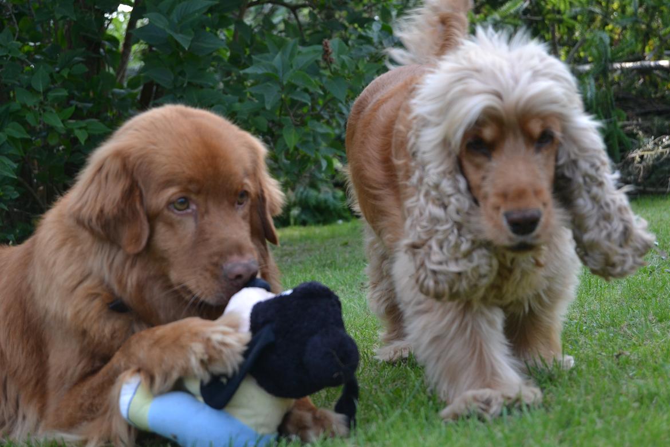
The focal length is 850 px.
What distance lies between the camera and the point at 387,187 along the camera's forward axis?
4047 mm

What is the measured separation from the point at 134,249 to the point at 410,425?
45.6 inches

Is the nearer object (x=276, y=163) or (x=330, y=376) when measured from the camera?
(x=330, y=376)

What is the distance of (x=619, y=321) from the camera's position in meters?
4.32

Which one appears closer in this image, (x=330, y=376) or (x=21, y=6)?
(x=330, y=376)

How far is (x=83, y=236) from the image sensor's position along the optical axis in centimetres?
322

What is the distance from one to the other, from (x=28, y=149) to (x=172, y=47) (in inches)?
59.0

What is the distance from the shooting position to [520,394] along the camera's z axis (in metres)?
3.04

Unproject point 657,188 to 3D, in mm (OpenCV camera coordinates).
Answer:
(3778, -406, 9984)

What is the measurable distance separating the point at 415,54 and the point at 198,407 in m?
2.95

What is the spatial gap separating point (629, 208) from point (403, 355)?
1375 mm

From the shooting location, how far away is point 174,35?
17.0 ft

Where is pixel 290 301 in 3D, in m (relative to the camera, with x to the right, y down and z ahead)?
(-0.15, 0.25, 2.79)

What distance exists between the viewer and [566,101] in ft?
10.1

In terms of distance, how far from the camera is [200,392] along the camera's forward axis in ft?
9.15

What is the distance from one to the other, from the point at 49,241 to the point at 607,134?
310 inches

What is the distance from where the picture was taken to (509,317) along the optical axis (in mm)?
3684

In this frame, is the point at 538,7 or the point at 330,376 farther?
the point at 538,7

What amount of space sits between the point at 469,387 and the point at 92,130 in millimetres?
3534

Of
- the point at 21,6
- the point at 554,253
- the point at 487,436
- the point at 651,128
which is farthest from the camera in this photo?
the point at 651,128

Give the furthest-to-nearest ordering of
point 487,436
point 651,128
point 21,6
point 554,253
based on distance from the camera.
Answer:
point 651,128, point 21,6, point 554,253, point 487,436

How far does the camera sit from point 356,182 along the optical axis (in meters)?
4.57

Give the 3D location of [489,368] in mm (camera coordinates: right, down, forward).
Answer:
(587, 550, 3242)
